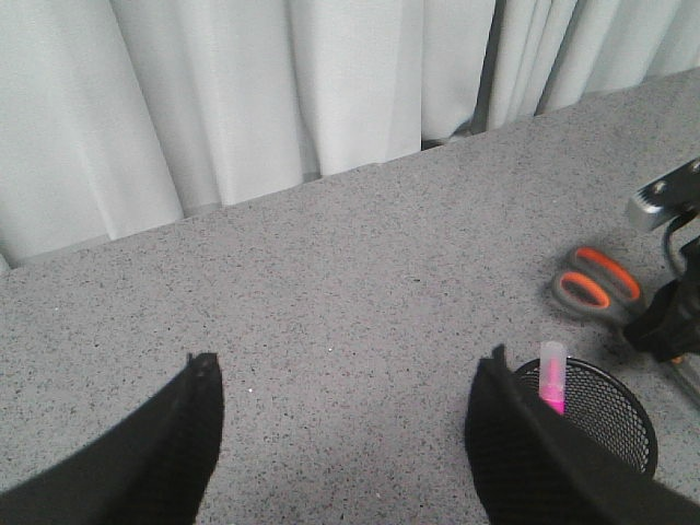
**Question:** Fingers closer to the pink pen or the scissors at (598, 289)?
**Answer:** the pink pen

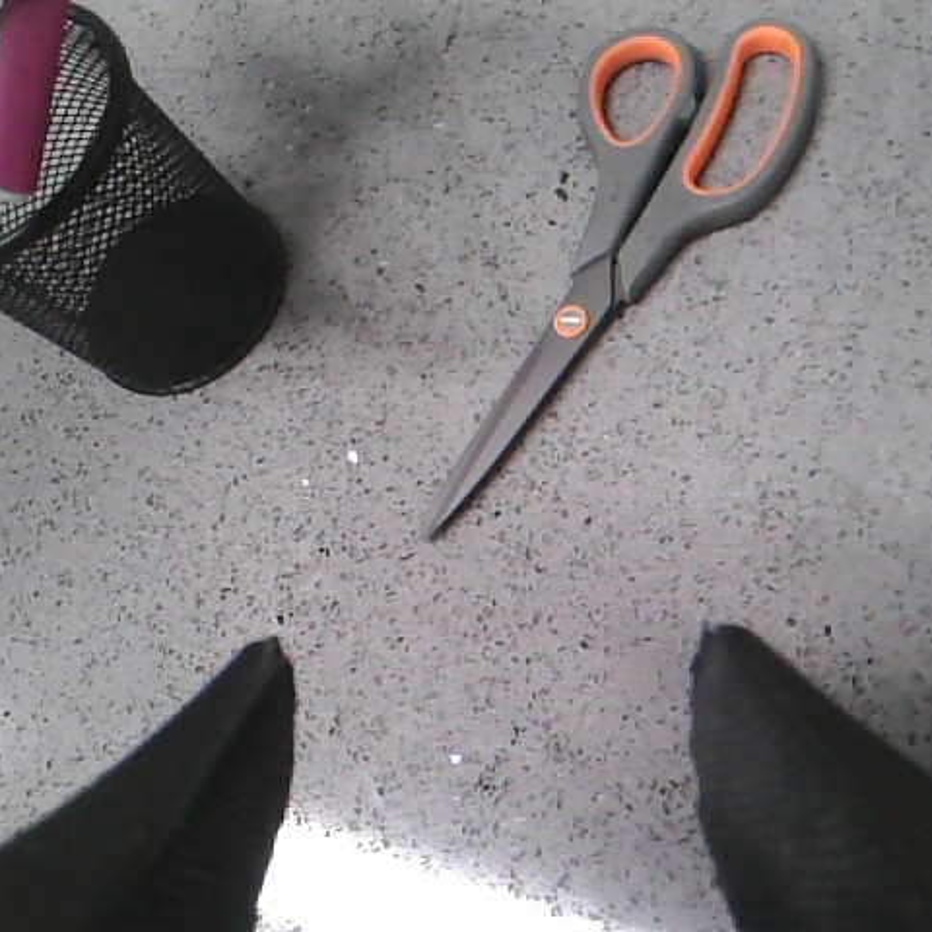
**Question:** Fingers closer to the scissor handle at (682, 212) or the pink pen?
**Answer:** the pink pen

